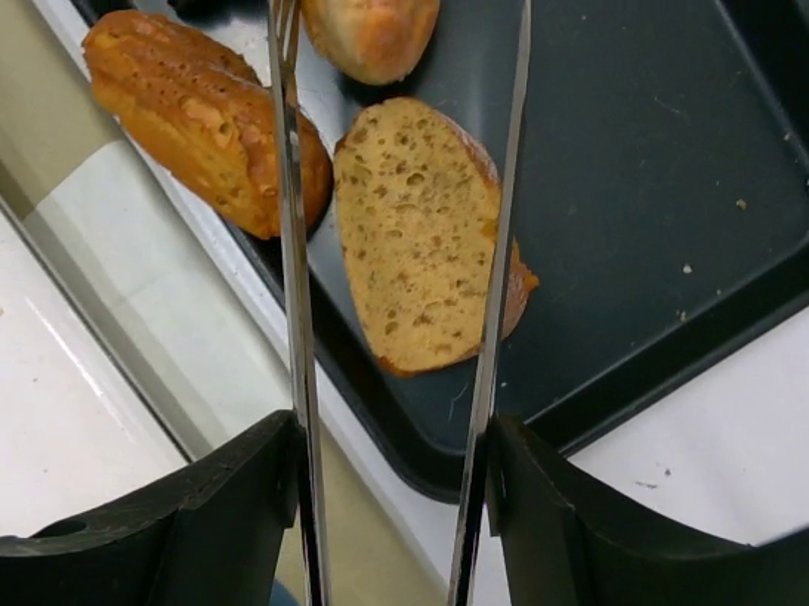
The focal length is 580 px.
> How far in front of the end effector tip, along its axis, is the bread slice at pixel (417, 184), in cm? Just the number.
12.1
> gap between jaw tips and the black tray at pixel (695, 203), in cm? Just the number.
18.7
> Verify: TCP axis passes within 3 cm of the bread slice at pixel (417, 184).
Yes
